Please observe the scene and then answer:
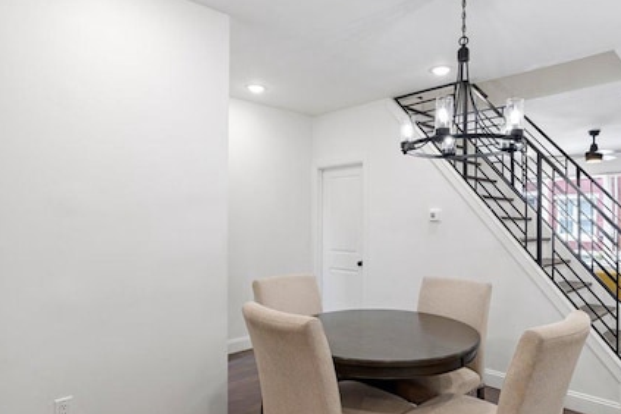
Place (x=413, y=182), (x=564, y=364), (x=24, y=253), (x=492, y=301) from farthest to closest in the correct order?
(x=413, y=182)
(x=492, y=301)
(x=24, y=253)
(x=564, y=364)

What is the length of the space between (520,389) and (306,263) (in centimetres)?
364

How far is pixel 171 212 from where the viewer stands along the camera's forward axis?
7.94ft

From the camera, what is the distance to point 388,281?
4.09 metres

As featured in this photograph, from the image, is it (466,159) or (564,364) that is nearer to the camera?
(564,364)

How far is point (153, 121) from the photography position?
2.38m

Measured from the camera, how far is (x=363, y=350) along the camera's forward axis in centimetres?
196

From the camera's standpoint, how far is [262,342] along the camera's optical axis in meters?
1.81

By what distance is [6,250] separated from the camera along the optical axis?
6.44 feet

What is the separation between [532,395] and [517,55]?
2.56 meters

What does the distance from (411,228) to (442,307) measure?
4.13ft

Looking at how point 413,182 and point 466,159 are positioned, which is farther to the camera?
point 413,182

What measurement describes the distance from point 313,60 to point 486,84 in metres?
1.81

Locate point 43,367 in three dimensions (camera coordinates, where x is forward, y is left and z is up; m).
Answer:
(2.02, 1.19, -0.73)

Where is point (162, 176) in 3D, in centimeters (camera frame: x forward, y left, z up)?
(240, 79, 16)

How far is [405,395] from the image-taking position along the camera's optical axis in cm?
224

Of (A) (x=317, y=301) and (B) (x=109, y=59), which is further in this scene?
(A) (x=317, y=301)

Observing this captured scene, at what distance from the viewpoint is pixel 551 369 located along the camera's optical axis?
1400 mm

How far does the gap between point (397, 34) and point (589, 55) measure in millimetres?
1488

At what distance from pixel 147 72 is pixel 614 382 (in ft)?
11.3

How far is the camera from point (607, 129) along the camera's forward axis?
5162 mm

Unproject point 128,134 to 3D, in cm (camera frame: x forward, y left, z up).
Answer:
(230, 92, 37)

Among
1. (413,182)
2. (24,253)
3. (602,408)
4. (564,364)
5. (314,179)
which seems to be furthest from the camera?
(314,179)
